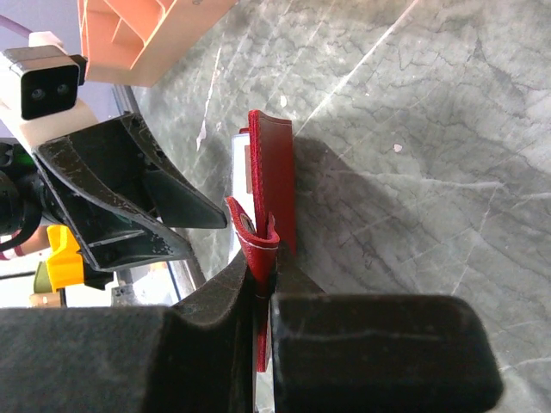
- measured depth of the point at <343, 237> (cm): 19
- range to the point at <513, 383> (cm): 12
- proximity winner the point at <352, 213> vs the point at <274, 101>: point at <352, 213>
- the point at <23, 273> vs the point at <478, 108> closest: point at <478, 108>
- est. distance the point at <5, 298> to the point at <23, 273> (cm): 29
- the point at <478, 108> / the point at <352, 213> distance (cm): 8
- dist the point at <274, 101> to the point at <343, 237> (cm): 11
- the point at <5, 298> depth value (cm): 278
